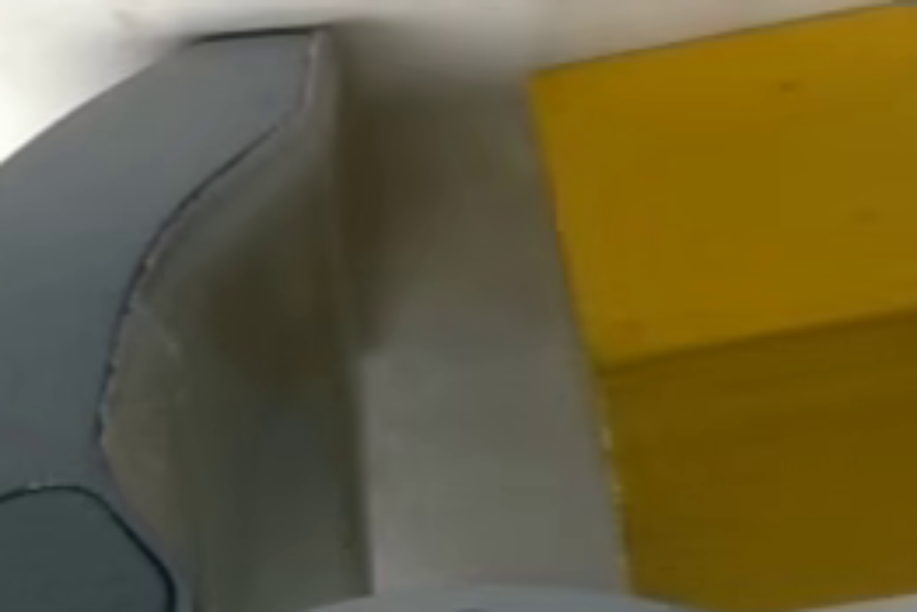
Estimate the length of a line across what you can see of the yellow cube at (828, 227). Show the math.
Actual span ≈ 5.3 cm
Opposite edges: (790, 26), (899, 593)
Span in the image = √((899 − 790)² + (593 − 26)²) = 577 px
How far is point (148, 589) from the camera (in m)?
0.070
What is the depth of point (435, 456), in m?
0.176
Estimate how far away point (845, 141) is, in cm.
12.0
